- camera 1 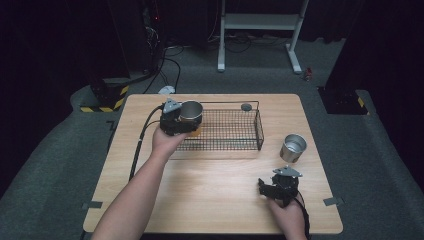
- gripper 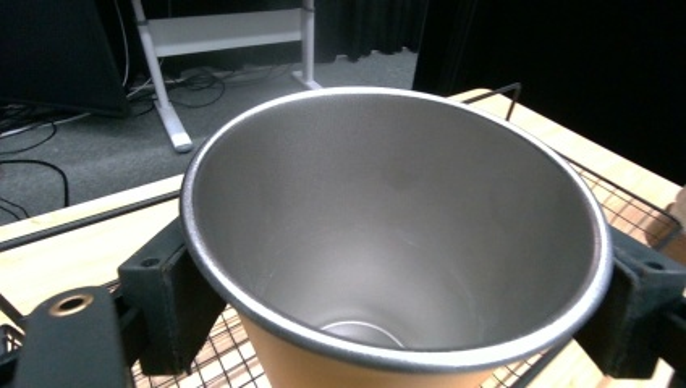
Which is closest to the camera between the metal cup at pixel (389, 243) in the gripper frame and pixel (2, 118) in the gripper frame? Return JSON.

{"estimate": "metal cup at pixel (389, 243) in the gripper frame"}

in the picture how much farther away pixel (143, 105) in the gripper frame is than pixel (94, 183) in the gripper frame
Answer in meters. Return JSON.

{"estimate_m": 0.39}

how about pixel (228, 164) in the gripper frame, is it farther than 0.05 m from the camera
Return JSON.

{"estimate": true}

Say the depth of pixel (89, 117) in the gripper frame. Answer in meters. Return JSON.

{"estimate_m": 1.52}

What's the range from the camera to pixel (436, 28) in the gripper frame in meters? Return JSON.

{"estimate_m": 1.27}

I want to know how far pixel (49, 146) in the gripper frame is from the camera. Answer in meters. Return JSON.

{"estimate_m": 1.35}

